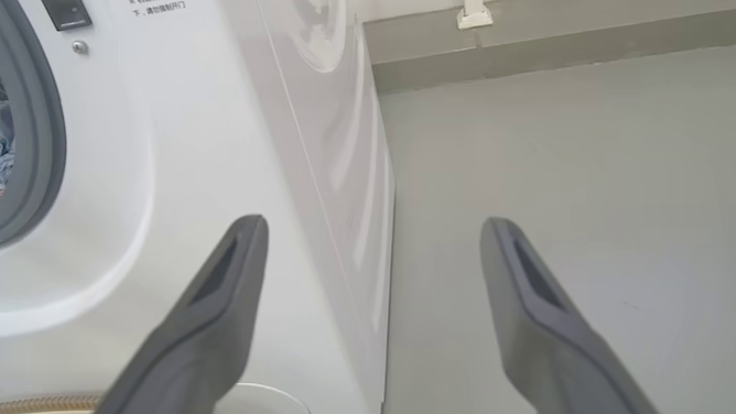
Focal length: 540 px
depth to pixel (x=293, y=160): 36.9 centimeters
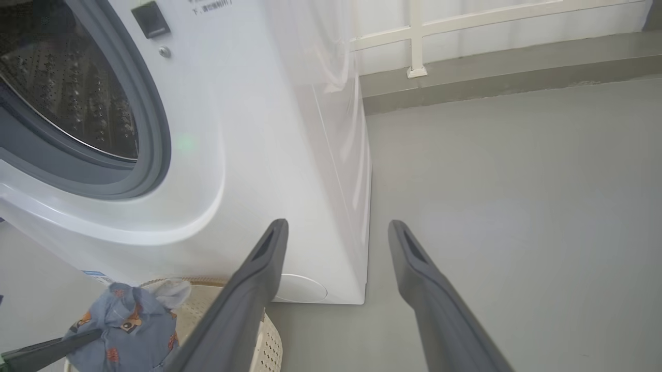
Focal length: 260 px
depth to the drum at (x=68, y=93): 49.0 centimeters
